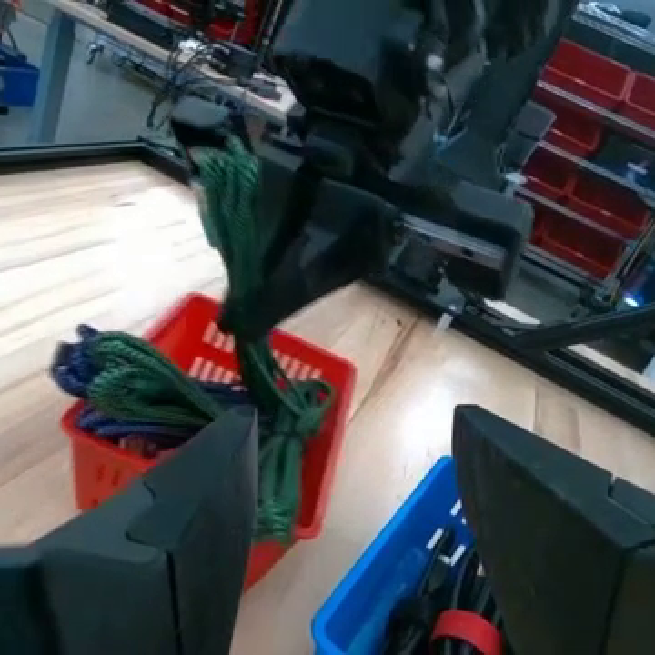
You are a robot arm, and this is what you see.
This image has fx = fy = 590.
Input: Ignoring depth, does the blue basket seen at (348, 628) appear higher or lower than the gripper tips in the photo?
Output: lower
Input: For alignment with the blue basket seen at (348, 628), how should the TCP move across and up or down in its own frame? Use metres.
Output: right: 0.006, down: 0.131
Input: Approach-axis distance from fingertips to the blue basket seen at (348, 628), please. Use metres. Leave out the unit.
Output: 0.079
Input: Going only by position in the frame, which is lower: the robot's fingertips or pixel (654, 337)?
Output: the robot's fingertips
